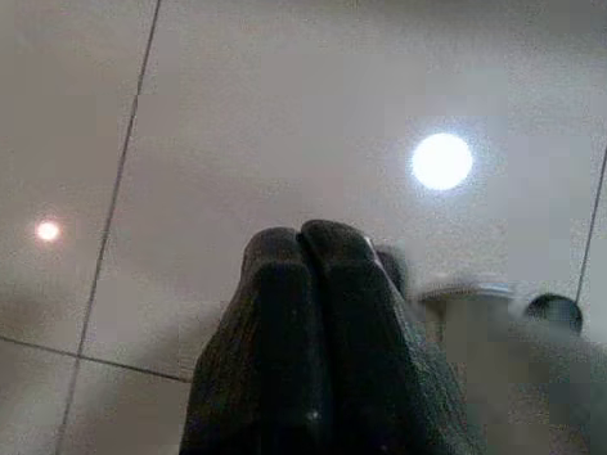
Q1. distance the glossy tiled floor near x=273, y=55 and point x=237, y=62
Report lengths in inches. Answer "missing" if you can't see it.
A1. 1.7 inches

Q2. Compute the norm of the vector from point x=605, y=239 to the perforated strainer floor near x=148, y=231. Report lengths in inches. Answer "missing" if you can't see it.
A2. missing

